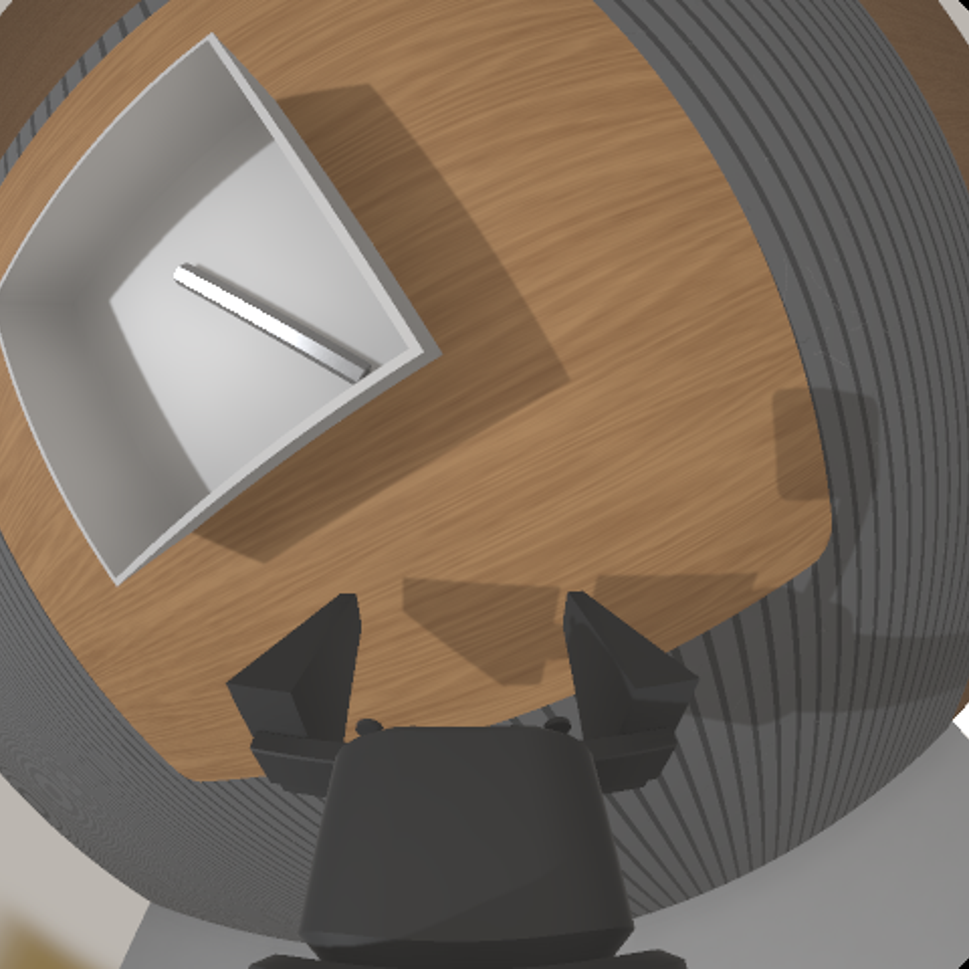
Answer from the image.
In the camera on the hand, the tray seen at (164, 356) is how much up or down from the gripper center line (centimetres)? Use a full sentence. To bring the jaws onto the tray seen at (164, 356) vertically in the wrist view, the gripper should travel 8.4 centimeters up.
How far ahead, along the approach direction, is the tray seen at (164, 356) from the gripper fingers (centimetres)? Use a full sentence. Ignoring sideways offset, the tray seen at (164, 356) is ahead of the fingertips along the gripper's axis by 2.6 centimeters.
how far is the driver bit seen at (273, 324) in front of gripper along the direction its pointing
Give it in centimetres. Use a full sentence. The along-axis distance from the fingertips to the driver bit seen at (273, 324) works out to 1.7 centimeters.
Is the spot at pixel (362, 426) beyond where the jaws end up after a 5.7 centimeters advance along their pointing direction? no
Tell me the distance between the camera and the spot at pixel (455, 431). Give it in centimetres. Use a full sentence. From the viewpoint of this photo, the spot at pixel (455, 431) is 13.5 centimeters away.
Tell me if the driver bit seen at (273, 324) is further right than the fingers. no
